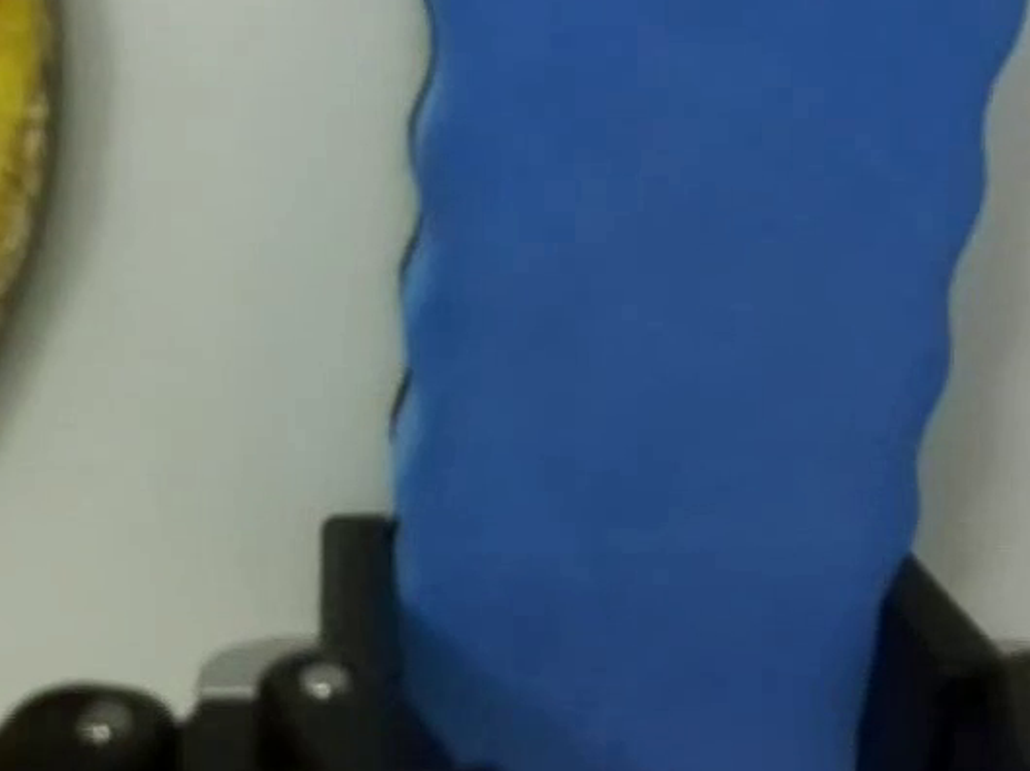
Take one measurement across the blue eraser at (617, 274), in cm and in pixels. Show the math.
Actual size ~ 5.2 cm
Opposite edges: (410, 259), (949, 299)
Apparent size = sqrt((949 - 410)**2 + (299 - 259)**2) = 540 px
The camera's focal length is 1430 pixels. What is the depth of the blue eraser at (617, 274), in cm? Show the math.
Distance = focal length * actual size / apparent size = 1430 * 5.2 / 540 = 13.8 cm
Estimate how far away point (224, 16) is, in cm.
14.5
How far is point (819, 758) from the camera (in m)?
0.152
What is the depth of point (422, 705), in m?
0.153
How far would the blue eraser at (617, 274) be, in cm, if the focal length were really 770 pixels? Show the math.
Distance = focal length * actual size / apparent size = 770 * 5.2 / 540 = 7.4 cm
